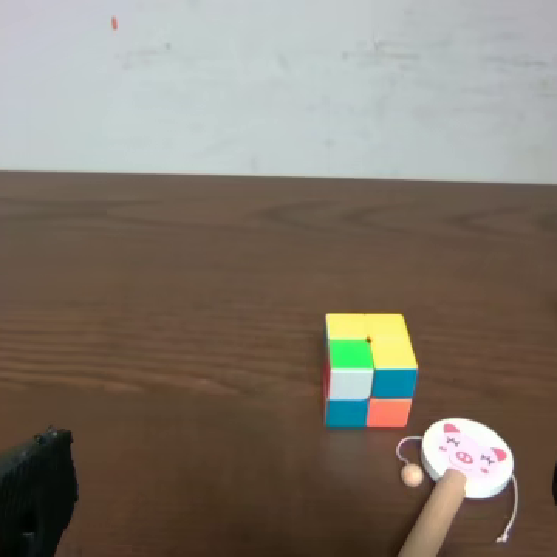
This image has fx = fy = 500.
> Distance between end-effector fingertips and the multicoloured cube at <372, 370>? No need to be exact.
around 187 millimeters
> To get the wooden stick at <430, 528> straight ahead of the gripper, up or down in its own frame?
down
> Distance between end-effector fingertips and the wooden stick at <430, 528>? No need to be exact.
around 180 millimeters
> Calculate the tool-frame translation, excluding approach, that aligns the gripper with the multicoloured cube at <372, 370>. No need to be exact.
right by 35 millimeters, down by 96 millimeters
